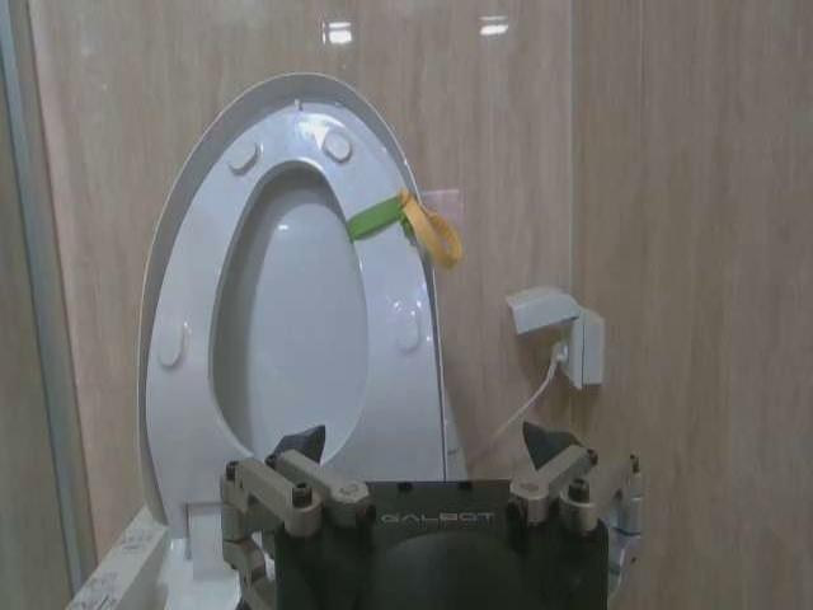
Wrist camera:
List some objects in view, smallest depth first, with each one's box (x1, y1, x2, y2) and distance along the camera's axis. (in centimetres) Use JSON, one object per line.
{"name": "green and yellow strap", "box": [347, 191, 462, 268], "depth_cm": 51.8}
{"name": "white toilet", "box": [138, 74, 465, 607], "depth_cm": 59.1}
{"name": "white wall socket box", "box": [506, 286, 605, 389], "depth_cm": 72.2}

